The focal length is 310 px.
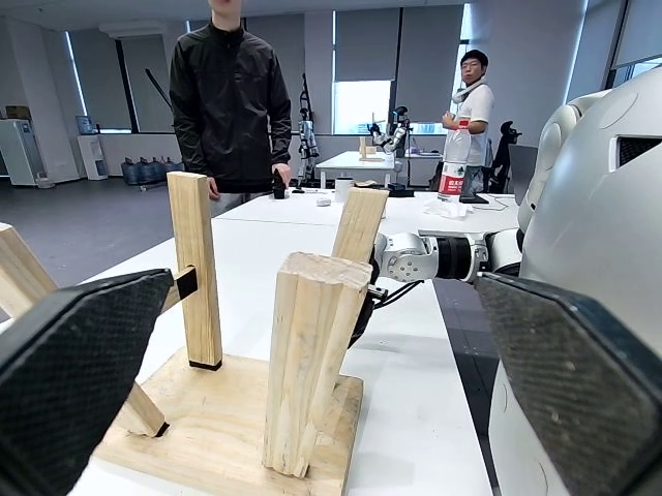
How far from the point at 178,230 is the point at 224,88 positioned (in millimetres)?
1056

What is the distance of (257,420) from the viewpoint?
0.965 ft

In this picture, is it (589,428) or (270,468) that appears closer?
(589,428)

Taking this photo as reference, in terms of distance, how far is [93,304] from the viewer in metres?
0.068

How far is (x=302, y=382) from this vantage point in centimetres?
20.8

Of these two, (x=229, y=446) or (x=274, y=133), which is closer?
(x=229, y=446)

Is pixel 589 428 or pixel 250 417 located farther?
pixel 250 417

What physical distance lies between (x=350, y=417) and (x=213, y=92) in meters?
1.221

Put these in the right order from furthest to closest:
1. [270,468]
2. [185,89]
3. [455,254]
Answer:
[185,89], [455,254], [270,468]

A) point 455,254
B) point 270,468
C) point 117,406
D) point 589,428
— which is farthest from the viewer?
point 455,254

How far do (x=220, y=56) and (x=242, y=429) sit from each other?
1.243 metres

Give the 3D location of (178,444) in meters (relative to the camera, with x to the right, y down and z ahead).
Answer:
(-0.131, 0.156, 0.270)

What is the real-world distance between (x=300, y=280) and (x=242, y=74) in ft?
3.988

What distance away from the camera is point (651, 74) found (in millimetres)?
160

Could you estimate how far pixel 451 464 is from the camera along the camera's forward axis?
28.0 centimetres

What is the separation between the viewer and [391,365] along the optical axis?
39.6cm

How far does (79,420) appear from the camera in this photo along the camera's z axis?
6.3 cm

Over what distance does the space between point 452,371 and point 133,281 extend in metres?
0.390

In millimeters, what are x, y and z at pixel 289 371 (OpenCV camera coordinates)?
(-27, 72, 208)

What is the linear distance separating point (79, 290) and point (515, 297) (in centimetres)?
10.1

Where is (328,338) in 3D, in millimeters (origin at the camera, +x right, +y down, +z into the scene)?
(-1, 46, 192)

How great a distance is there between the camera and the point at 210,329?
341 millimetres

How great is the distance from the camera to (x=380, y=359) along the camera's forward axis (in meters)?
0.406
